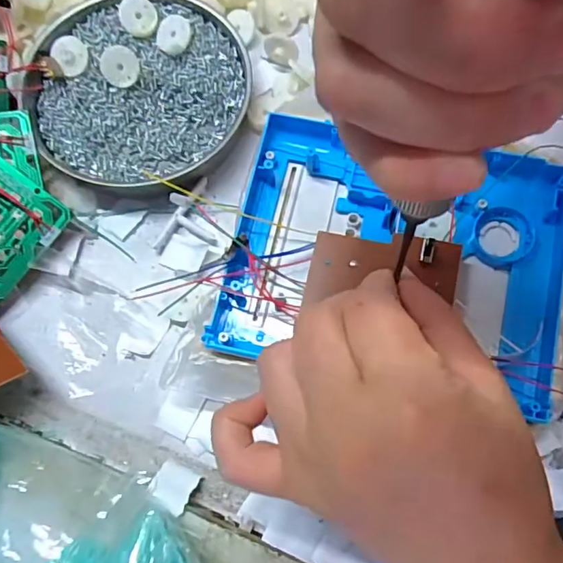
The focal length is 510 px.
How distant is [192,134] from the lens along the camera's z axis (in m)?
0.33

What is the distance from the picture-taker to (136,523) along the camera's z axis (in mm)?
246

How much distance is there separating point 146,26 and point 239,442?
0.897ft

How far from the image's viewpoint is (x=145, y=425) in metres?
0.27

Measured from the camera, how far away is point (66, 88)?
0.33 m

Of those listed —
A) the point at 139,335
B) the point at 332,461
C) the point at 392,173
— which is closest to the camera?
the point at 392,173

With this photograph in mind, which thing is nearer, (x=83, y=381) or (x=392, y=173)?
(x=392, y=173)

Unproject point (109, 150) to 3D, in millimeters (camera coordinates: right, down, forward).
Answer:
(-106, -80, 325)

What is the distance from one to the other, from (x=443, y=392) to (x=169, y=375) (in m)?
0.15

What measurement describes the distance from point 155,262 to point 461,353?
0.19m

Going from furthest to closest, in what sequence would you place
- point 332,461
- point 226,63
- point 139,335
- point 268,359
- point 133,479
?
point 226,63
point 139,335
point 133,479
point 268,359
point 332,461

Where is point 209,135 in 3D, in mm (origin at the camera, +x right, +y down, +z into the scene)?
(-45, -91, 328)

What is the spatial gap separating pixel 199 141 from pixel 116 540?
232mm

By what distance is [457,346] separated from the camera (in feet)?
0.60

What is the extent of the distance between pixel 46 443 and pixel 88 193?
0.484 ft

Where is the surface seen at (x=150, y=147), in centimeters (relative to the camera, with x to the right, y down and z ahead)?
(-8.1, -8.3, 32.6)

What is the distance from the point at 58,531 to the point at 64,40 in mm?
285

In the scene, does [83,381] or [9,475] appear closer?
[9,475]

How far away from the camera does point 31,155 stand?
11.87 inches

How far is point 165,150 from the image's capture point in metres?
0.32

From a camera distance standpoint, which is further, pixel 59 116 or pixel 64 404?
pixel 59 116

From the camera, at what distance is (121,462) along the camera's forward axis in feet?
0.87

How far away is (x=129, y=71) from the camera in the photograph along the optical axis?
13.09 inches
